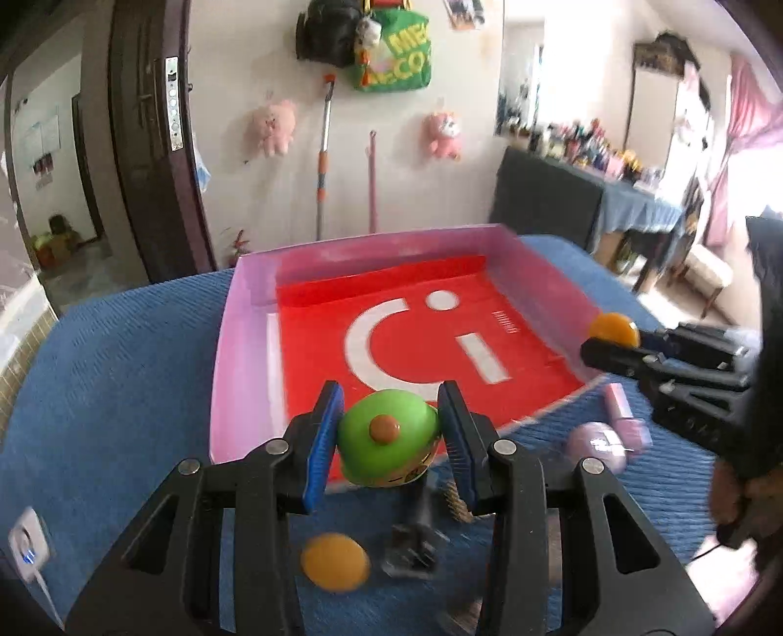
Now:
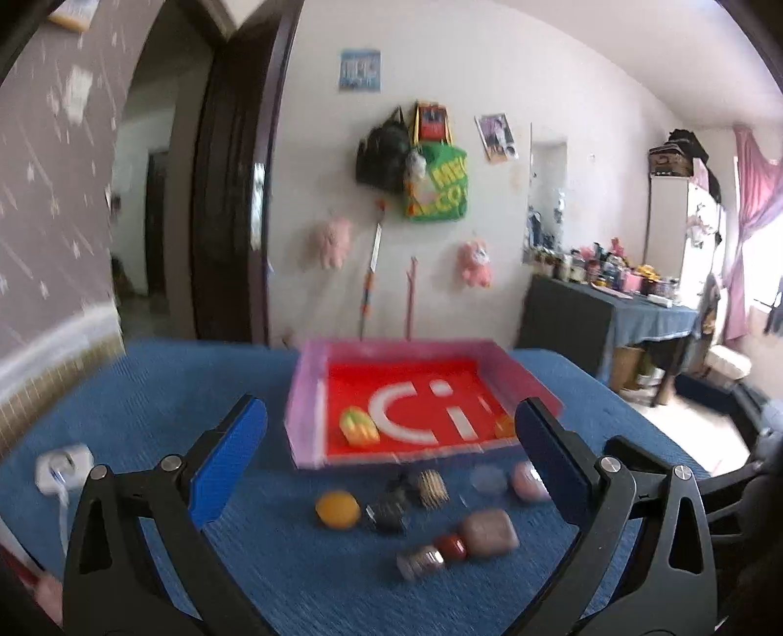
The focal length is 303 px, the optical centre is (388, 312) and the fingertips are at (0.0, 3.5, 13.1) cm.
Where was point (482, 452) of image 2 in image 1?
[532, 422]
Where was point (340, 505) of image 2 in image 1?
[337, 557]
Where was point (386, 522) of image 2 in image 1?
[412, 571]
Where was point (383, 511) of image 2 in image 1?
[406, 559]
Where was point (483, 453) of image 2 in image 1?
[535, 423]
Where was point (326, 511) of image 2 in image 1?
[318, 570]
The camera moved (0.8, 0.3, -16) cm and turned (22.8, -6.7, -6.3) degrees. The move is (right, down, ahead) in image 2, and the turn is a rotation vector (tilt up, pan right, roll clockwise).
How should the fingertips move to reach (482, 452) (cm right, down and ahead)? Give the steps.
Same point in image 1: (532, 422)
Lens distortion: large, but it mostly cancels out here
Without the rotation = (532, 422) rotated by (-22.8, 6.7, 6.3) degrees = (606, 637)
Disparity in y = 637 - 452 = 185 px
Pixels from centre = 637 - 312 = 325 px
Depth = (focal length · move down - pixels from centre · move ahead) / disparity = (303 · 0.3 - 325 · (-16)) / 185 = (90.9 - (-5200)) / 185 = 5290.9 / 185 = 28.6 cm
Right of the camera ≈ 10.0 cm
Down from the camera ≈ 15.0 cm
From the fingertips = (right, down, depth) - fingertips = (10.0, 15.0, 28.6) - (0.0, 3.5, 13.1) = (10.0, 11.5, 15.5) cm
Is that point where the fingertips would close? no
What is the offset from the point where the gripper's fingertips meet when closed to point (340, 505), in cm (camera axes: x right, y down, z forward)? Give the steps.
Same point in image 1: (337, 557)
Lens distortion: too large to triangulate
Depth ≈ 23.0 cm
Right of the camera ≈ -4.4 cm
Down from the camera ≈ 17.4 cm
From the fingertips = (right, down, depth) - fingertips = (-4.4, 17.4, 23.0) - (0.0, 3.5, 13.1) = (-4.4, 13.9, 9.9) cm
Is that point where the fingertips would close? no
